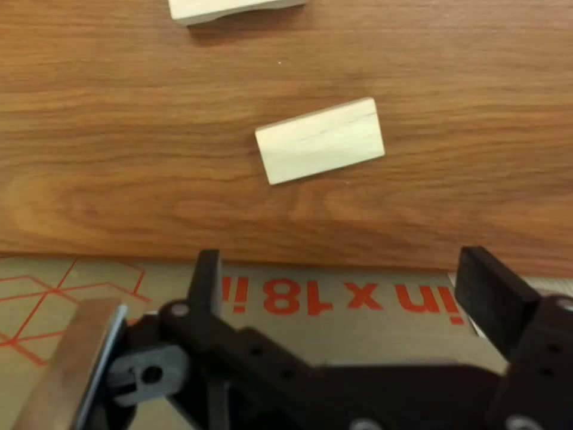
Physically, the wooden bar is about 6.3 cm in length.
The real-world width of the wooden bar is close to 3.1 cm.
